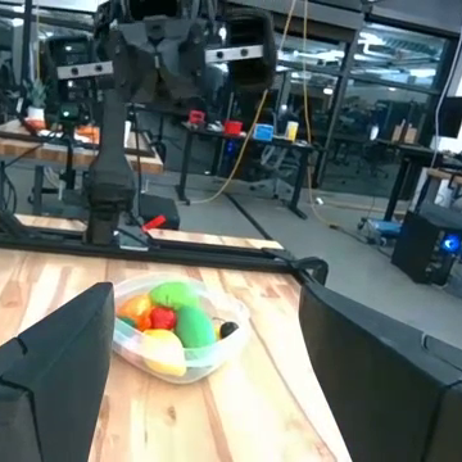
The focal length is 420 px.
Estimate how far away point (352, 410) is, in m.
0.083
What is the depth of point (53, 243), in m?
0.716
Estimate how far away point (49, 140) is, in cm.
171.8
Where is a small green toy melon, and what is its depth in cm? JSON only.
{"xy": [194, 322], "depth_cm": 47.6}
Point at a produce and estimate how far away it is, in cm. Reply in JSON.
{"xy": [162, 348], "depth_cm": 43.6}
